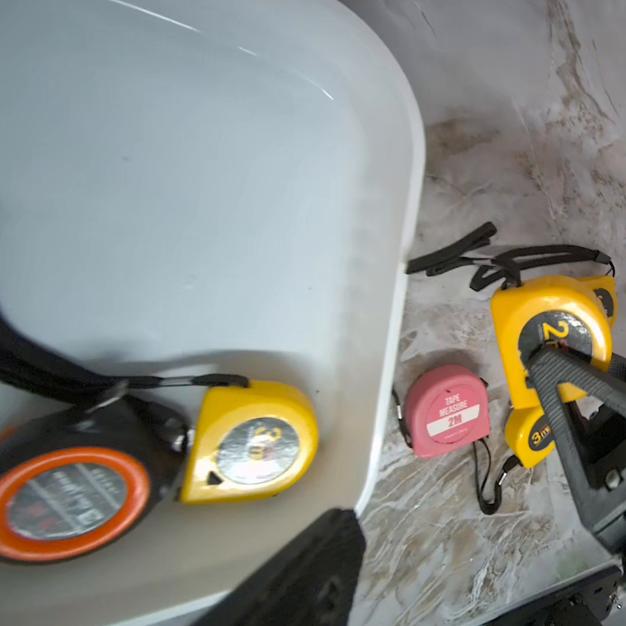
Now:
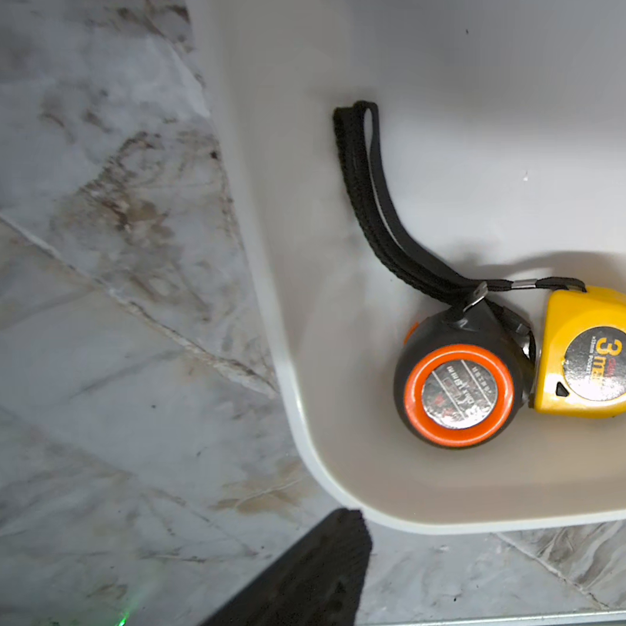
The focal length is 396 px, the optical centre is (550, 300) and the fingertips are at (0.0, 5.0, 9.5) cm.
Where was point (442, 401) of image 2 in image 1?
[40, 511]
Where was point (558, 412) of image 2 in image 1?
[208, 500]
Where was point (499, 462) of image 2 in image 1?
[126, 562]
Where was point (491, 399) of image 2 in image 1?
[117, 499]
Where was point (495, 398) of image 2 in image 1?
[123, 497]
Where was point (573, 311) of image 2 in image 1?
[230, 405]
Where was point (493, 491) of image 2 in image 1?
[110, 597]
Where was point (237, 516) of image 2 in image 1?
out of view
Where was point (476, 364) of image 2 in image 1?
[99, 465]
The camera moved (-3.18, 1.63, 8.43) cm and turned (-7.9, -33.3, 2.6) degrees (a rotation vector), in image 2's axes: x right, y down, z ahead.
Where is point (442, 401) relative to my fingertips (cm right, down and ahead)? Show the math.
Match in image 1: (40, 511)
Lens distortion: small, but non-square pixels can throw off triangulation
Estimated depth ≈ 16.4 cm
Right of the camera ≈ -4.5 cm
Down from the camera ≈ 3.9 cm
Offset = (right, down, depth) - fingertips = (-4.5, 3.9, 16.4) - (0.0, 5.0, 9.5) = (-4.5, -1.1, 6.9) cm
Between the fingers? no
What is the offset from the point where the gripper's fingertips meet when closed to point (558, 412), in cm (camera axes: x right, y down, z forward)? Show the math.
Match in image 1: (208, 500)
Lens distortion: small
Corrected for the turn = (208, 500) rotated by (7.9, 33.3, -2.6) degrees = (510, 405)
Shift in x = 510 - 558 = -48 px
Pixels from centre = 510 - 550 = -40 px
Depth = (focal length · move right - pixels from centre · move ahead) / shift = (396 · (-3.18) - (-40) · 8.43) / (-48) = (-1259.28 - (-337.2)) / (-48) = -922.08 / (-48) = 19.2 cm
Right of the camera ≈ 0.4 cm
Down from the camera ≈ 5.1 cm
Offset = (right, down, depth) - fingertips = (0.4, 5.1, 19.2) - (0.0, 5.0, 9.5) = (0.4, 0.1, 9.7) cm
Between the fingers? no
